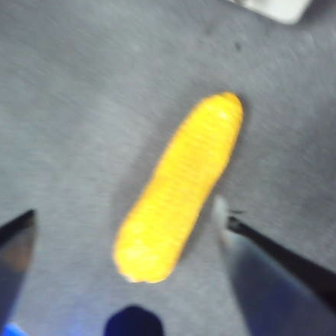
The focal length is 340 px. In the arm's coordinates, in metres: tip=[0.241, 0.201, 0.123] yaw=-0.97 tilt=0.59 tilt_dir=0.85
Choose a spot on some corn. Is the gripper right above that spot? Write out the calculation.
Corn: at (180, 179)
Where the gripper would land: (148, 219)
Gap right in the picture ≈ 0.020 m
Gap up in the picture ≈ 0.024 m
Picture right, in the arm's axes = (cos(yaw), sin(yaw)) = (cos(-0.97), sin(-0.97)) = (0.565, -0.825)
Picture up, in the arm's axes = (-sin(yaw), cos(yaw)) = (0.825, 0.565)
Move = gap right × picture right + gap up × picture up = 0.020 × (0.565, -0.825) + 0.024 × (0.825, 0.565) = (0.031, -0.003) m
Target = tip + move = (0.241, 0.201) + (0.031, -0.003) = (0.272, 0.198) m
Distance to move = √(0.031² + (-0.003)²) = 0.031 m
Lined up (within 0.02 m)? 0.031 ≥ 0.02, so no
